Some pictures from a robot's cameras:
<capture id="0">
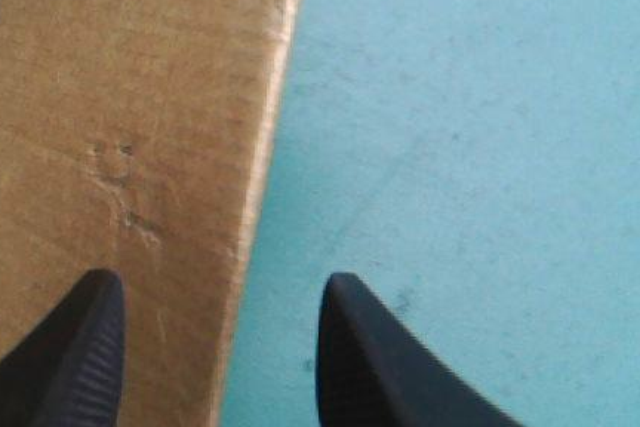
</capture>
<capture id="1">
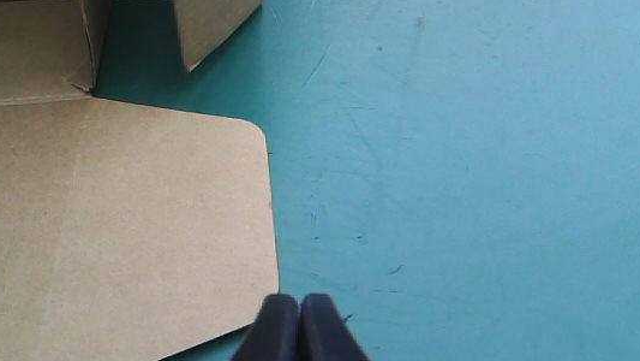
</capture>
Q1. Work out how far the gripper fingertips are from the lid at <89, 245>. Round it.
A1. 18 centimeters

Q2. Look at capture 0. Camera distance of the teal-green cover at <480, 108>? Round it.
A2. 24 centimeters

